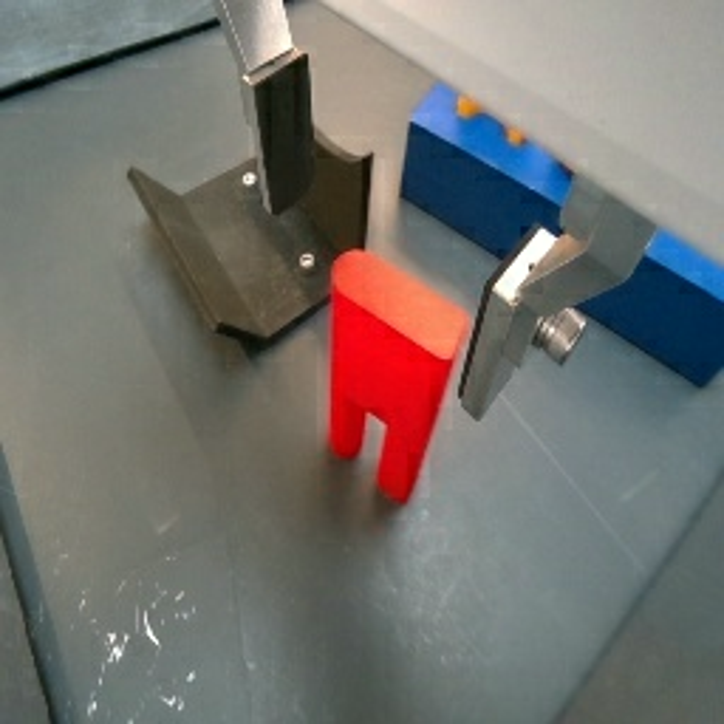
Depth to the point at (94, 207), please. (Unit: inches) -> The camera is 12.5 in from the point at (94, 207).
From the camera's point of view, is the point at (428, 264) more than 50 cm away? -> No.
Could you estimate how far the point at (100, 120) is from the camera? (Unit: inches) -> It's roughly 14.3 in from the lens.
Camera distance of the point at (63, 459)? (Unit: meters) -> 0.235 m from the camera.
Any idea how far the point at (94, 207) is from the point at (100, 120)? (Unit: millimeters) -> Around 83 mm, point to point.
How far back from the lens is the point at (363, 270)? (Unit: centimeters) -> The depth is 16.8 cm.
